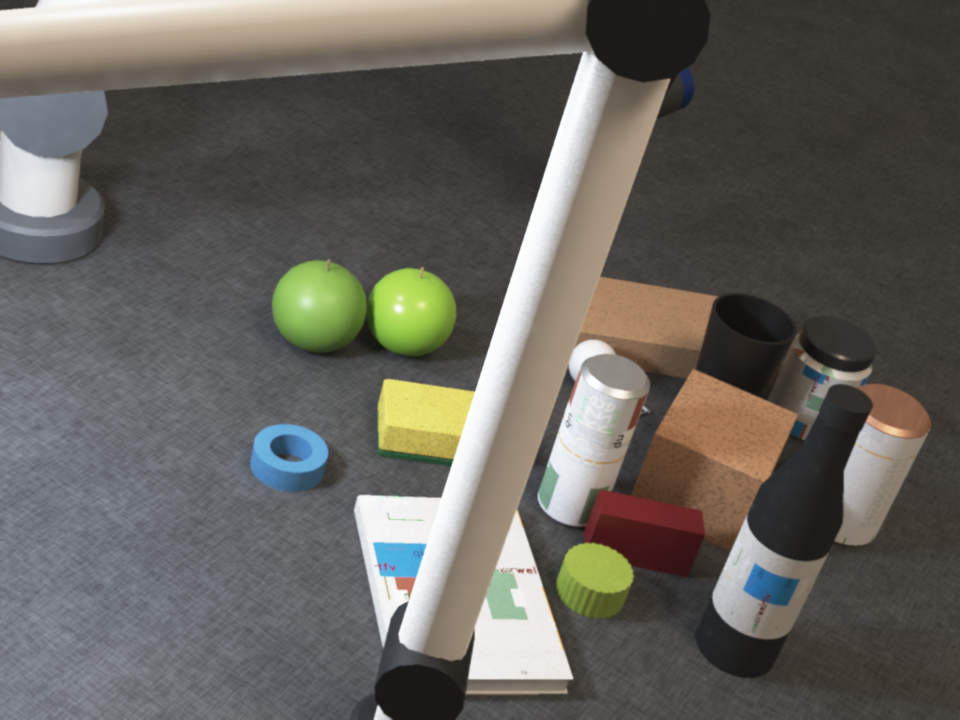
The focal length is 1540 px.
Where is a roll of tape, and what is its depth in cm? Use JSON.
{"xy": [288, 470], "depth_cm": 113.4}
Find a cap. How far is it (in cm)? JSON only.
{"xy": [594, 580], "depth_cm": 110.4}
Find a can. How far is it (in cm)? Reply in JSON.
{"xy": [880, 461], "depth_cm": 119.3}
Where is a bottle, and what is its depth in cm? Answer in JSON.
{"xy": [783, 543], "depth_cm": 102.7}
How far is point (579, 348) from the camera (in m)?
1.33
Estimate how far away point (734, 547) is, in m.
1.07
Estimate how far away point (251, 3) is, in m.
0.69
